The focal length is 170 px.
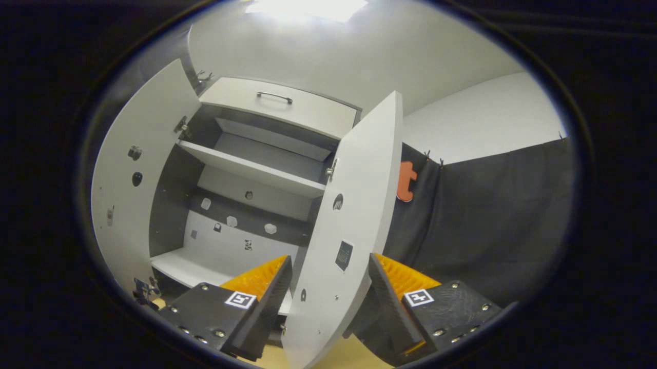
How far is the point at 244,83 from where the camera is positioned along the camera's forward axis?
1.311 ft

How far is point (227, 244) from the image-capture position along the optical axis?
54.4 centimetres

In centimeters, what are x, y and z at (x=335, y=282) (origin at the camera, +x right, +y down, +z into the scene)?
(1.0, 15.0, 19.5)

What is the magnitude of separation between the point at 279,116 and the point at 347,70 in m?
1.47

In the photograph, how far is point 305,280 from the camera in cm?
31.7

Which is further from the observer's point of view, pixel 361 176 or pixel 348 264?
pixel 361 176

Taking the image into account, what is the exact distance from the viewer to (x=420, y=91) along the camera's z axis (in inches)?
53.98

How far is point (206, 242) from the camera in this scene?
20.21 inches

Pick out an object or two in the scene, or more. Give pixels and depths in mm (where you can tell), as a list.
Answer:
- black cloth wall (487, 220)
- metal handle (274, 96): 425 mm

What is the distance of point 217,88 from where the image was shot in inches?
14.43

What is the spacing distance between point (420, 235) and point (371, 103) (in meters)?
1.77

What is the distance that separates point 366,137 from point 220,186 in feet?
1.97

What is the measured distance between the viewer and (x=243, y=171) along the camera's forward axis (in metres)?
0.49

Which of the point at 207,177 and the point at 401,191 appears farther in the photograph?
the point at 401,191

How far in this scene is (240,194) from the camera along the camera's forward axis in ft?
1.97

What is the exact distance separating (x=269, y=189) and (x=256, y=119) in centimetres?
32.7

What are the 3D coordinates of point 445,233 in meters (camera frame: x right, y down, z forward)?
(0.672, 0.297, 0.744)

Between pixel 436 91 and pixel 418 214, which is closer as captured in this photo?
pixel 418 214
